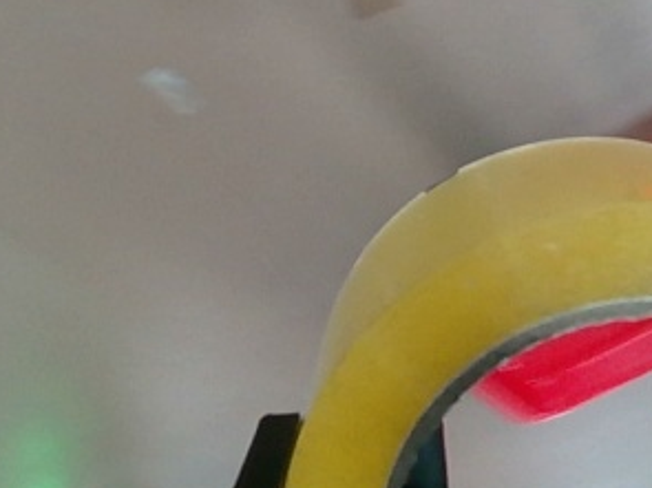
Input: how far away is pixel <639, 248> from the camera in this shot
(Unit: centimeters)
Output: Approximately 11.5 centimeters.
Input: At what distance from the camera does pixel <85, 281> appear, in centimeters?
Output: Approximately 55.7 centimeters.
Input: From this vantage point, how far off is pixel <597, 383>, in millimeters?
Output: Approximately 770 millimeters.
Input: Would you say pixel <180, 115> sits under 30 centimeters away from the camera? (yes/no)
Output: No.
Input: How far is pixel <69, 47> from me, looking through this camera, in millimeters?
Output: Approximately 411 millimeters.
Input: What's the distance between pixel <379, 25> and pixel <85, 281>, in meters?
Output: Approximately 0.254 meters.
